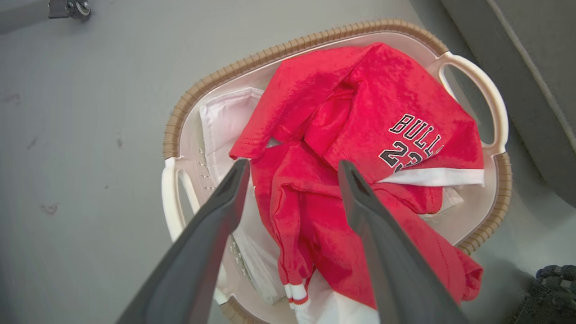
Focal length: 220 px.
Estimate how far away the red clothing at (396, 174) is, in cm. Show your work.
True size ~ 23.0 cm
Opposite edges: (254, 185), (483, 168)
Apparent size = sqrt((483 - 254)**2 + (185 - 168)**2) = 230 px
Depth = focal length * true size / apparent size = 220 * 23.0 / 230 = 22.0 cm
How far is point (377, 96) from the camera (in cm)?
23.1
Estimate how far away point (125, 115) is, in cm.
32.4
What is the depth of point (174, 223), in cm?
14.2
